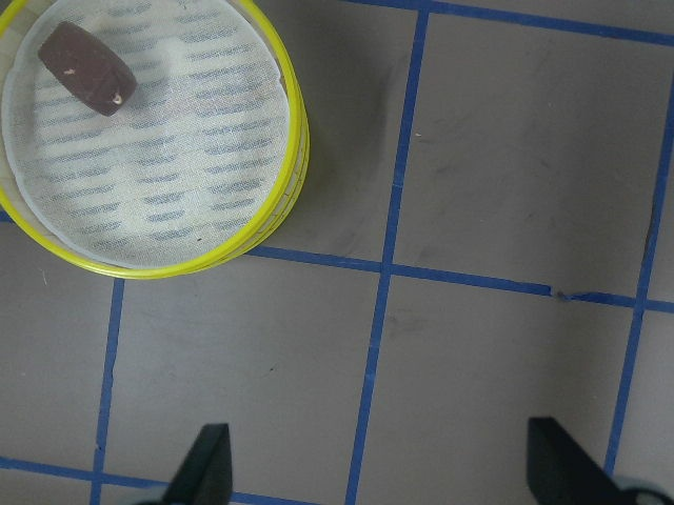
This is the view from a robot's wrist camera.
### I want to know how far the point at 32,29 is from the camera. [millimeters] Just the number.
343

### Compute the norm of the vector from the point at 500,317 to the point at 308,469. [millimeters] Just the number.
231

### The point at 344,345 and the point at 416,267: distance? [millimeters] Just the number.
98

